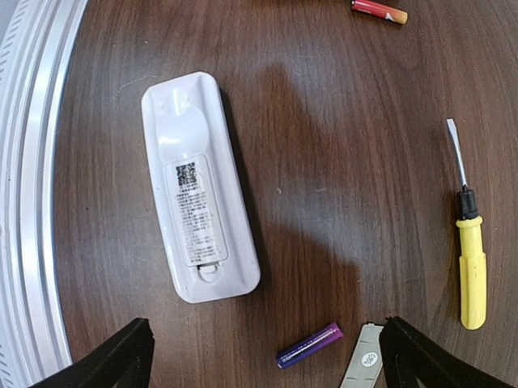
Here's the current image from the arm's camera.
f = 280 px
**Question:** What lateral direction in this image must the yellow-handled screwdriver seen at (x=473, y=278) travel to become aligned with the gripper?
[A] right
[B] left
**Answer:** [B]

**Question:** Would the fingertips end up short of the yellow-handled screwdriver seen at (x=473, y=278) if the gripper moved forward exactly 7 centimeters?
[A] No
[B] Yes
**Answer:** [A]

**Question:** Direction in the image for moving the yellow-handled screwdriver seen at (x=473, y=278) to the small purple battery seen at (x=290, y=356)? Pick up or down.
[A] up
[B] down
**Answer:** [B]

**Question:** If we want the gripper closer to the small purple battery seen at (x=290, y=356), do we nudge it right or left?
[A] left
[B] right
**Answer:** [B]

